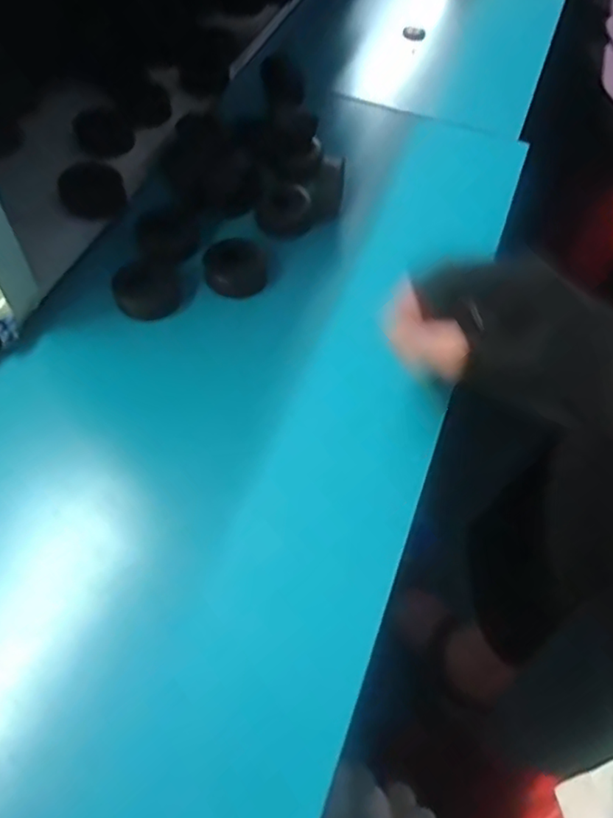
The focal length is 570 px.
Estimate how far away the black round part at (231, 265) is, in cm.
36.1
